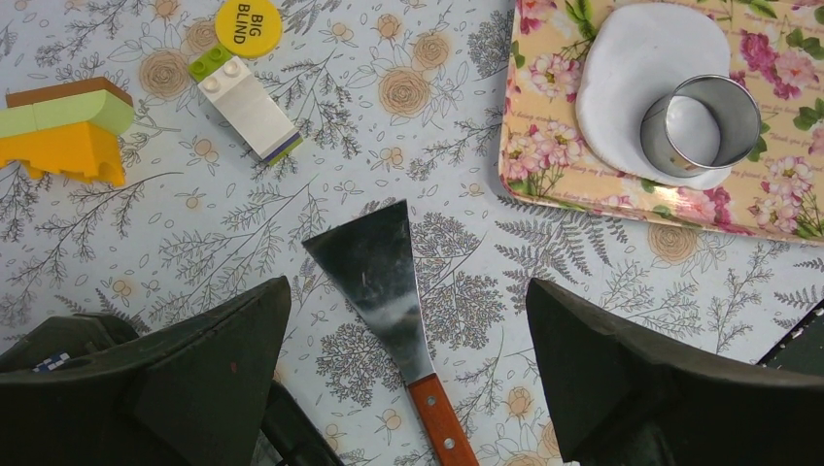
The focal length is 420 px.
Is the straight-line separation between the smooth white dough at pixel (659, 44) and the gripper's fingertips at most 8 inches? Answer in JSON.
Answer: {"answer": false}
Can you tell me whether the floral board at pixel (762, 204) is within 8 inches of the gripper's fingertips in a straight line? Answer in JSON.
Answer: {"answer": false}
From the camera's view, to reach the floral board at pixel (762, 204), which way must the yellow disc at pixel (256, 41) travel horizontally? Answer in JSON.
Answer: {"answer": "right"}
Does the yellow disc at pixel (256, 41) need to move down or up in the image so that it reaches the floral board at pixel (762, 204)? Answer in JSON.
Answer: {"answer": "down"}
